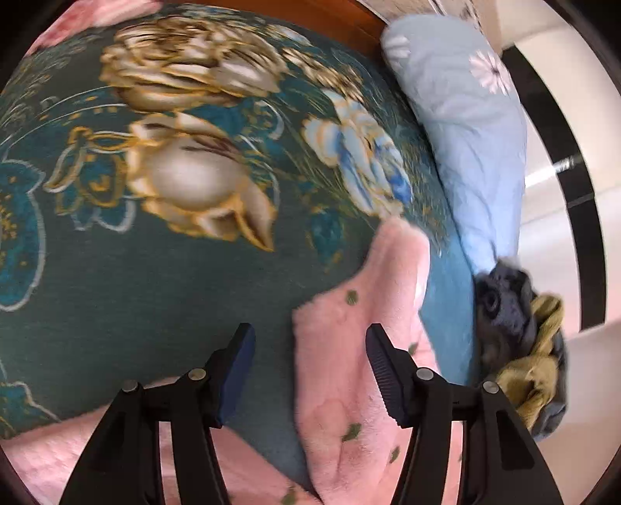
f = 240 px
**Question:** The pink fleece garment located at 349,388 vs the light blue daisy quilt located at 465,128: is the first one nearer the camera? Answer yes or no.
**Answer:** yes

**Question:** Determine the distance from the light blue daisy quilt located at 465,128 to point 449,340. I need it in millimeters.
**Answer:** Around 413 millimeters.

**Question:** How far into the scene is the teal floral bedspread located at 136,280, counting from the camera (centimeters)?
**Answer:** I'd estimate 9.9 centimeters.

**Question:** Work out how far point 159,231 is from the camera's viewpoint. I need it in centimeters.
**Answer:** Roughly 11.3 centimeters from the viewpoint.

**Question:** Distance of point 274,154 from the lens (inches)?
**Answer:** Estimated at 7.1 inches.

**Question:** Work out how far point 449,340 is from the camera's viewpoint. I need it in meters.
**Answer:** I'd estimate 0.287 meters.

